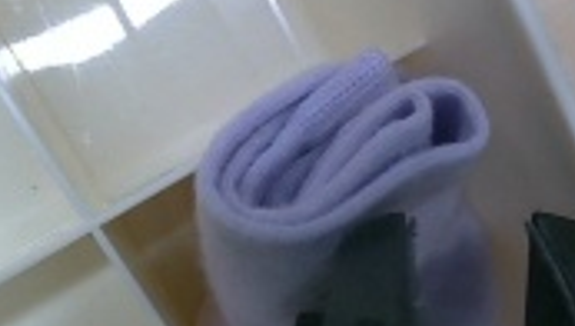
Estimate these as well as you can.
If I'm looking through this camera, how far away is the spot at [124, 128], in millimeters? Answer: 152 mm.
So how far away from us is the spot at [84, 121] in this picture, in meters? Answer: 0.151 m.
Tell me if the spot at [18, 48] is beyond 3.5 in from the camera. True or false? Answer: True.
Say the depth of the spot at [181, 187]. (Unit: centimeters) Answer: 15.2 cm.
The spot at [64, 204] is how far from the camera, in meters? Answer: 0.149 m.
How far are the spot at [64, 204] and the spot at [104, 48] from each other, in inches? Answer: 1.2 in.
